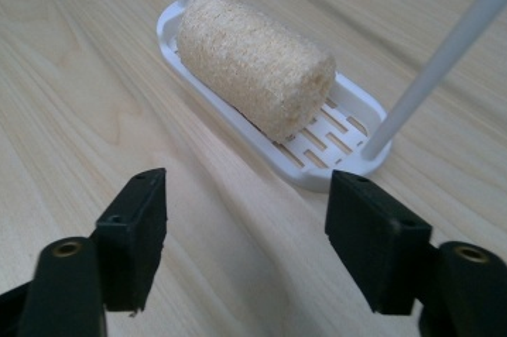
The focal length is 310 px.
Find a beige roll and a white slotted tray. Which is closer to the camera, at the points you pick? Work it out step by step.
Beige roll: at (266, 69), depth ≈ 14.1 cm
White slotted tray: at (319, 150), depth ≈ 17.0 cm
Compare the depths: 14.1 < 17.0
Closer to the camera: beige roll
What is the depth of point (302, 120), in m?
0.17
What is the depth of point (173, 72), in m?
0.20
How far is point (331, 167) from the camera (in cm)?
16.4
